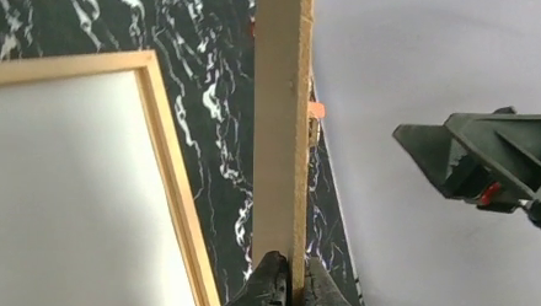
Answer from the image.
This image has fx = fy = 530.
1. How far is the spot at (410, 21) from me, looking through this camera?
around 753 mm
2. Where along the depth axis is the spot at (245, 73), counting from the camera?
around 666 mm
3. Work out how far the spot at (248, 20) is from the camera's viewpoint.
around 684 mm
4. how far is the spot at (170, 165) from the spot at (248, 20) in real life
around 249 mm
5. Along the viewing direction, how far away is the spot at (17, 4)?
around 431 mm
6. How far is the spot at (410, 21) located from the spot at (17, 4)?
around 512 mm
